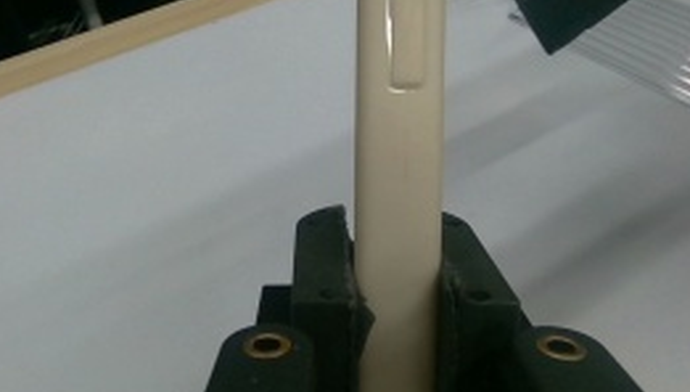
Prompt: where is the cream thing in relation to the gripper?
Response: between its two jaws

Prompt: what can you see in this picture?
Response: a long cream object, a dark gripper with brass-coloured rings, a white surface, a light wood-coloured strip, a clear ridged piece and a dark pointed corner.

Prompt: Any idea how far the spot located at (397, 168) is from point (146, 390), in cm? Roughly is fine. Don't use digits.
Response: Sixteen centimetres.

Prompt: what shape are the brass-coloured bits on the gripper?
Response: they're round rings with a hole in the middle.

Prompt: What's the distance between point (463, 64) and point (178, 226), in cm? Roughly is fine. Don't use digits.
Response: Nineteen centimetres.

